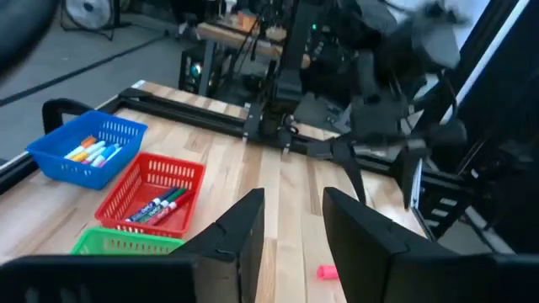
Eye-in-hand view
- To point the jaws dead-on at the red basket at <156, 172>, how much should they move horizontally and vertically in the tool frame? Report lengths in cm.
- It's 21cm left and 13cm down in the gripper's frame.
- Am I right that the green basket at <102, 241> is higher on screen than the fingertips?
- No.
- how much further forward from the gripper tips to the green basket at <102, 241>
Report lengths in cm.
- About 17cm along the axis.
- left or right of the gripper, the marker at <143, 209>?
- I'd say left.
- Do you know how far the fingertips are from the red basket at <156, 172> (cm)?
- Roughly 41cm.
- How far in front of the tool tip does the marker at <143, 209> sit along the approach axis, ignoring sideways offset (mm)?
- Looks like 255mm.
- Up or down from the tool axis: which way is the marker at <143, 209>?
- For pointing at the marker at <143, 209>, the required vertical shift in the end effector's frame is down.
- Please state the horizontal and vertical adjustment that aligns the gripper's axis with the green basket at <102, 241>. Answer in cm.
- Go 21cm left and 15cm down.
